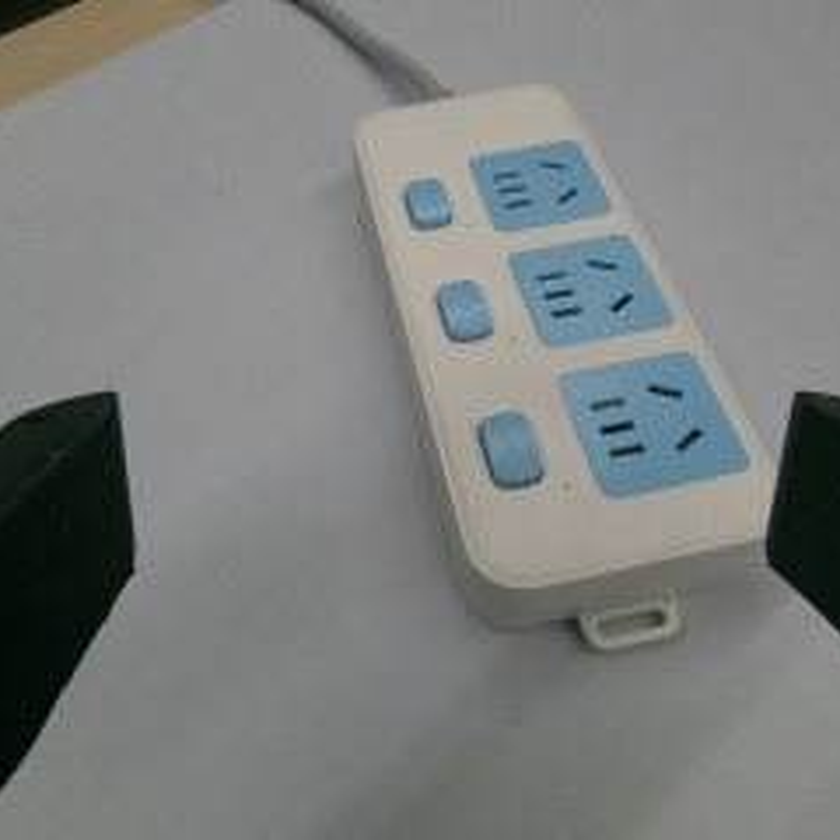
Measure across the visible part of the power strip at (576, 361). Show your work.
True span ≈ 6.9 cm
Opposite edges: (422, 400), (698, 332)
Span in the image = √((698 - 422)² + (400 - 332)²) = 284 px
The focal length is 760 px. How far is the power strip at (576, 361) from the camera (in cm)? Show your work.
Distance = focal length · true span / span in the image = 760 · 6.9 / 284 = 18.5 cm
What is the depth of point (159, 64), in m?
0.317
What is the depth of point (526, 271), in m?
0.200
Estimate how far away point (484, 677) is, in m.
0.172
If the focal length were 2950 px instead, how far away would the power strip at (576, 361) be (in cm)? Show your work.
Distance = focal length · true span / span in the image = 2950 · 6.9 / 284 = 71.7 cm
